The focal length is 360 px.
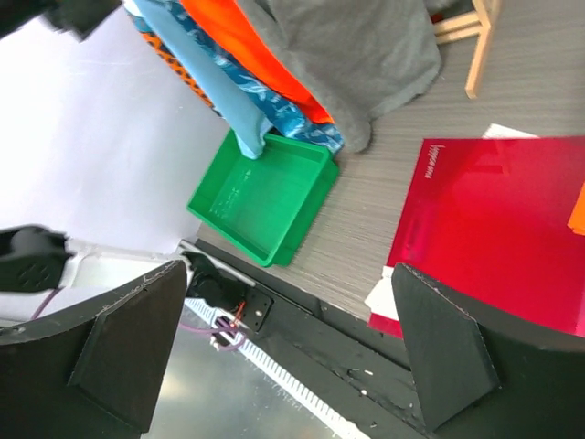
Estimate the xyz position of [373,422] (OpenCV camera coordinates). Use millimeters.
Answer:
(109, 280, 488)

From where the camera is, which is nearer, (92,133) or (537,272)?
(537,272)

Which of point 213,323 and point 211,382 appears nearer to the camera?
point 211,382

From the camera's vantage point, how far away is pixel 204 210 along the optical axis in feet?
3.030

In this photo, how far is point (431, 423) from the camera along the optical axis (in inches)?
4.20

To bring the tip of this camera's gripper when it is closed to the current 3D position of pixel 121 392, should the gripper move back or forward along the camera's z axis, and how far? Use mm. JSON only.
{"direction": "back", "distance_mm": 56}

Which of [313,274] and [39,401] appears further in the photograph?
[313,274]

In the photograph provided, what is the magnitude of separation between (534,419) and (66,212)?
2.984 ft

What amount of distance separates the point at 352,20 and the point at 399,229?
12.70 inches

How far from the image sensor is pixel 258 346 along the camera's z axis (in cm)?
66.8

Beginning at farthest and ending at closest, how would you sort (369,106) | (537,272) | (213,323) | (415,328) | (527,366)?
(213,323) > (369,106) > (537,272) > (415,328) > (527,366)

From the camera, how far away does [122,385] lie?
0.311 ft

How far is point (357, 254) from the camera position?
60.5 cm

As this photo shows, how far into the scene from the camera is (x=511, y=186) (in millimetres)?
481

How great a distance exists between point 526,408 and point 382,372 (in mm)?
485

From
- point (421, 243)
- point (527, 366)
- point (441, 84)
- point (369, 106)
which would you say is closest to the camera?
point (527, 366)

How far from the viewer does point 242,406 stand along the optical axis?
0.641 m

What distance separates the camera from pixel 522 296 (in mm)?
429

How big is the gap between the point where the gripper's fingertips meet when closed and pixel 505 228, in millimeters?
425

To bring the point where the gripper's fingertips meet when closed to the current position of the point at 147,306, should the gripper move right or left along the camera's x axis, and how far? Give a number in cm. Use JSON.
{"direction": "left", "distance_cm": 4.2}

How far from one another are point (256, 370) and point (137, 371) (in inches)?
23.44

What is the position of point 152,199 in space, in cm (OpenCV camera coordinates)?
(-36.0, -4.9, 90.7)

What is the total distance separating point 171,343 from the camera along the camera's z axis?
0.431ft

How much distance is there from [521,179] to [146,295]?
1.688ft

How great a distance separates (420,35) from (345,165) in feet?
0.827

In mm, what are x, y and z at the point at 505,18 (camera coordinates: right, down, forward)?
(351, -332, 586)

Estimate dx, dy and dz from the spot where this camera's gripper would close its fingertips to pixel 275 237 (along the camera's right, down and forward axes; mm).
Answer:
(-35, 20, 600)
